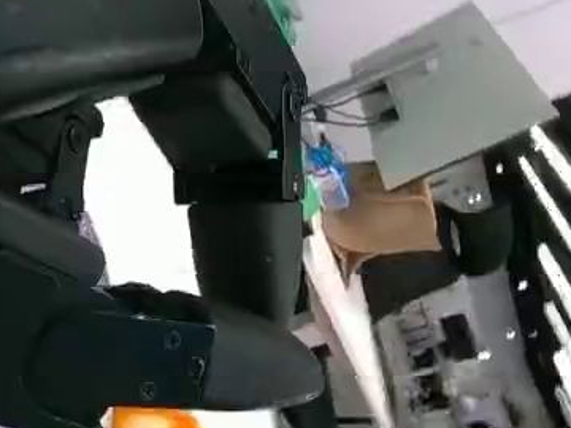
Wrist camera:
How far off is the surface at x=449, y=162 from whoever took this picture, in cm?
About 129cm from the camera.
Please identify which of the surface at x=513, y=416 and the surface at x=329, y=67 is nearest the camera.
The surface at x=329, y=67 is nearer the lens.
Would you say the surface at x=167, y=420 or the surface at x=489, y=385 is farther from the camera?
The surface at x=489, y=385 is further away.
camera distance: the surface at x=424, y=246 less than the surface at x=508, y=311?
yes
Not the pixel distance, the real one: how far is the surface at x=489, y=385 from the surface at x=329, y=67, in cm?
Around 407cm, point to point.
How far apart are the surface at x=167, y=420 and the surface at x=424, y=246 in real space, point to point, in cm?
Looks like 96cm.
